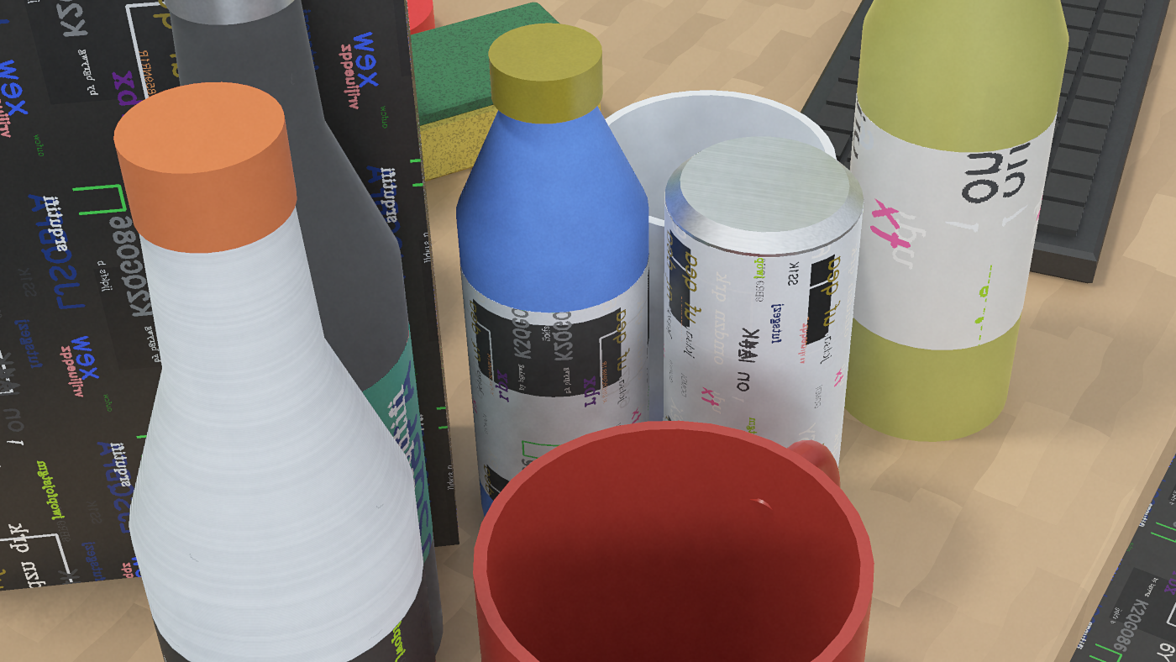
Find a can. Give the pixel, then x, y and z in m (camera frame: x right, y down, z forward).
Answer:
(761, 289), at (0.045, -0.011, 0.448)

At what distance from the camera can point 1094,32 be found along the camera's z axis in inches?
29.62

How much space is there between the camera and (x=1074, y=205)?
651mm

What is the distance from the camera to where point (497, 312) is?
48.1cm

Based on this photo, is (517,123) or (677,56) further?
(677,56)

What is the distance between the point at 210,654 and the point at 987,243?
0.28m

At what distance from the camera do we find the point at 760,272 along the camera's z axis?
444mm

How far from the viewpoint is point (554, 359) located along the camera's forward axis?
19.11 inches

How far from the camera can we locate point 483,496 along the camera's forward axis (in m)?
0.55

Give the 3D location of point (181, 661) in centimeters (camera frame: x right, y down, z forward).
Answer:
(-8.6, 7.0, 36.4)

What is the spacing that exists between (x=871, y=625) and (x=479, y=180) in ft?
0.58

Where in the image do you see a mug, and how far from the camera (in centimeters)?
(674, 552), 44.4 centimeters

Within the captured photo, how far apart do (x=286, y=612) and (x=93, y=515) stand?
7.59 inches

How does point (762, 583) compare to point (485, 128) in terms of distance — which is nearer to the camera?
point (762, 583)

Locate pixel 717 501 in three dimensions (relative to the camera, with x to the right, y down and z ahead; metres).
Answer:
(0.032, 0.043, 0.430)

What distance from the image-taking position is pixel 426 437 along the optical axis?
512 mm

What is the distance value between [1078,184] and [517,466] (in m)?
0.27

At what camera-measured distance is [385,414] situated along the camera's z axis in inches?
17.20

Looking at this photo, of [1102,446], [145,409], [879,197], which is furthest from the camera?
[1102,446]
